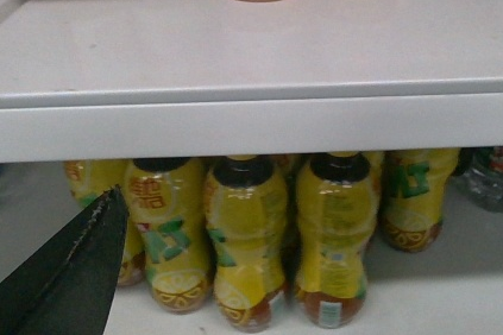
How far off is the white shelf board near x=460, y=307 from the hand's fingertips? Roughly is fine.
about 43 centimetres
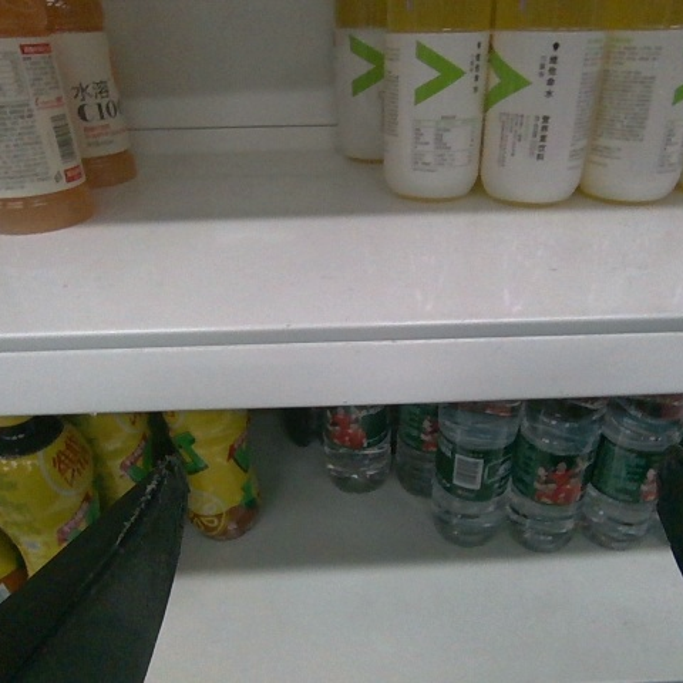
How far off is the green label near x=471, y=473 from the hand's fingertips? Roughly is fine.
about 37 centimetres
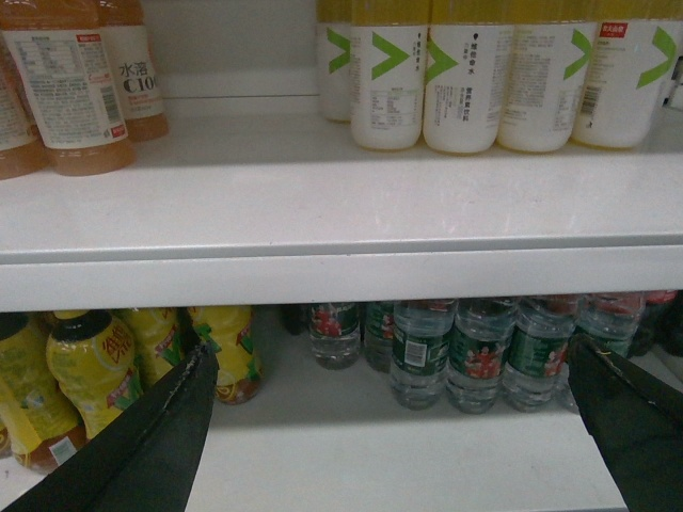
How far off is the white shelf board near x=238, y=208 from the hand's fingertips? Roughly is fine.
about 21 centimetres
